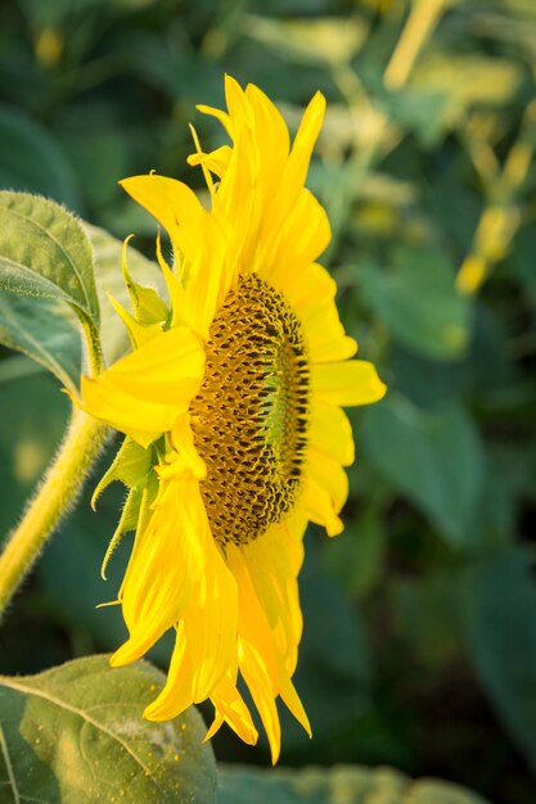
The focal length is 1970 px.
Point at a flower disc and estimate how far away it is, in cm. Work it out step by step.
Position in the image: (252, 411)
Endpoints: (244, 542), (257, 278)
Apparent span = √((257 − 244)² + (542 − 278)²) = 264 px
Actual span ≈ 7.8 cm
Depth = focal length × actual span / apparent span = 1970 × 7.8 / 264 = 58.2 cm
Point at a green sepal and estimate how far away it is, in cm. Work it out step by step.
Position in the image: (133, 500)
Endpoints: (104, 579), (140, 447)
Apparent span = √((140 − 104)² + (579 − 447)²) = 137 px
Actual span ≈ 3.6 cm
Depth = focal length × actual span / apparent span = 1970 × 3.6 / 137 = 51.8 cm
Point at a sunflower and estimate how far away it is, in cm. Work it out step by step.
Position in the image: (233, 421)
Endpoints: (207, 735), (253, 87)
Apparent span = √((253 − 207)² + (735 − 87)²) = 650 px
Actual span ≈ 18.4 cm
Depth = focal length × actual span / apparent span = 1970 × 18.4 / 650 = 55.8 cm
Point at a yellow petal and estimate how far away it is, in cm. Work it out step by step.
Position in the image: (202, 640)
Endpoints: (175, 716), (215, 543)
Apparent span = √((215 − 175)² + (716 − 543)²) = 178 px
Actual span ≈ 4.7 cm
Depth = focal length × actual span / apparent span = 1970 × 4.7 / 178 = 52.0 cm
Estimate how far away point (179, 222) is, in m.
0.519
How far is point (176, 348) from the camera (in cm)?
49.7
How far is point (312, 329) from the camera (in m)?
0.627
